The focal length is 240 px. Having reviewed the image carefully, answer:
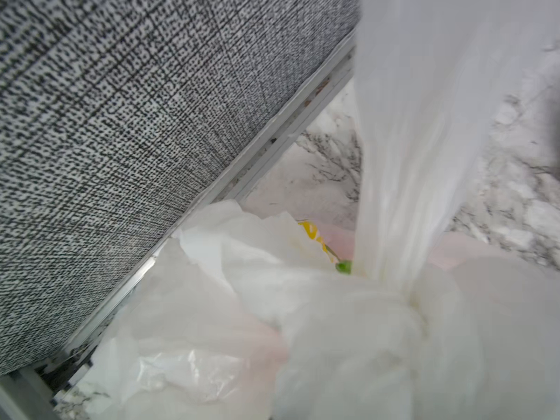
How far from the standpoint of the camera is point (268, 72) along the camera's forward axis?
9.76 inches

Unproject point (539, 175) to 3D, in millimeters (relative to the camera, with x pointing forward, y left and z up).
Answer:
(228, -285, 36)

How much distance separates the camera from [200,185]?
283mm

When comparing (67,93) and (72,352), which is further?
(72,352)

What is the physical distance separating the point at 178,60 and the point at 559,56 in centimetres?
41.8

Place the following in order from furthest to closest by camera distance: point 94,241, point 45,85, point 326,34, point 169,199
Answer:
point 326,34 > point 169,199 > point 94,241 > point 45,85

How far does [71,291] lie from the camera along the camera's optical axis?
0.781ft

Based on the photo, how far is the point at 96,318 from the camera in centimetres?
28.6

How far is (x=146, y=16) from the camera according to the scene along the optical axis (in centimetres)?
14.1

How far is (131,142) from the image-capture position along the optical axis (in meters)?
0.184

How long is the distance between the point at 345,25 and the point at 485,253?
0.301 meters

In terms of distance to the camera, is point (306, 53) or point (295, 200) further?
point (306, 53)

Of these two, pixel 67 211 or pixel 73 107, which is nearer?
pixel 73 107

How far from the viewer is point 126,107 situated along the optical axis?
16.5 centimetres

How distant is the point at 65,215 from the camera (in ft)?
0.602

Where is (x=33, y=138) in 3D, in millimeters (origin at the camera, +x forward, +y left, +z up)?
(141, 130, 35)

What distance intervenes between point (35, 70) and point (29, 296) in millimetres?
171

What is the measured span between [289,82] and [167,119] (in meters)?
0.153

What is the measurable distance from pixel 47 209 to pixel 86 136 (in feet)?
0.181

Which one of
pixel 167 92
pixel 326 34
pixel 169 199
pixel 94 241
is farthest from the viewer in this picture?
pixel 326 34

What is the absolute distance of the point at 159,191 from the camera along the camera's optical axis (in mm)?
239

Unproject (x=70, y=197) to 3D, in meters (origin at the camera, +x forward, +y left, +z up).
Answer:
(0.177, 0.141, 0.007)

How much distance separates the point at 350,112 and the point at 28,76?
24.0cm
